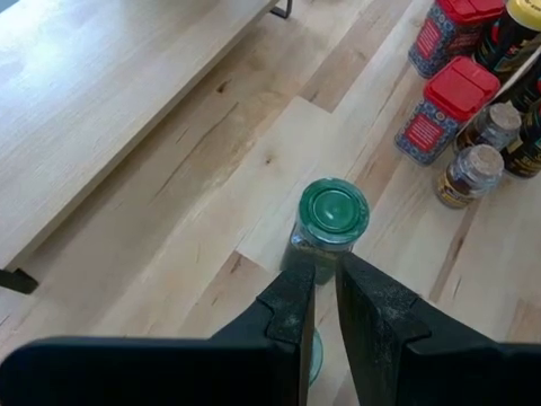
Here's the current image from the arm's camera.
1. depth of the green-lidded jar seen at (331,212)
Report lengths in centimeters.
22.1
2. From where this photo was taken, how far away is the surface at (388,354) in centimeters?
6.3
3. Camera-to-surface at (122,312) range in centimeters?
29.4
